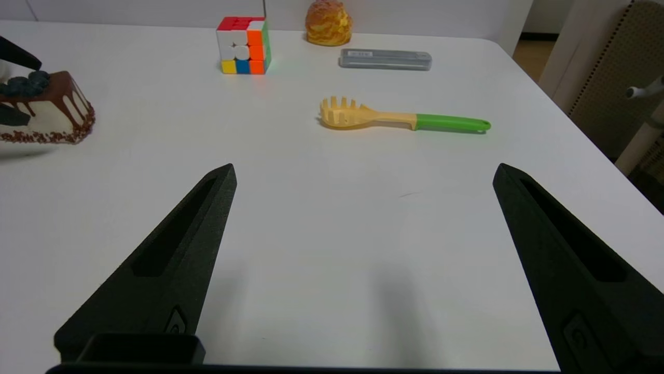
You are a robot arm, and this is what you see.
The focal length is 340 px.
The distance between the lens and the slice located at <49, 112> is 32.0 cm.
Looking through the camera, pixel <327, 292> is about 22.9 cm away.
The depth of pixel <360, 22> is 61.1 cm.
